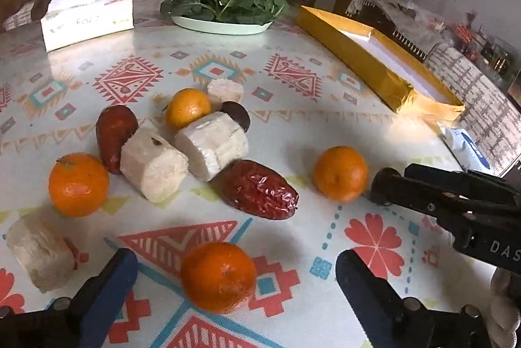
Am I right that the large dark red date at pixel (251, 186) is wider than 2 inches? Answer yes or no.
No.
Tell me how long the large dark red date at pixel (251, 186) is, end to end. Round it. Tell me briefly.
Estimated 2 inches.
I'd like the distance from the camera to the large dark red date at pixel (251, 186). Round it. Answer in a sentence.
The camera is 5 inches from the large dark red date at pixel (251, 186).
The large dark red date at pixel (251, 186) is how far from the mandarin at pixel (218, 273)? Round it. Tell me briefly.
Roughly 2 inches.
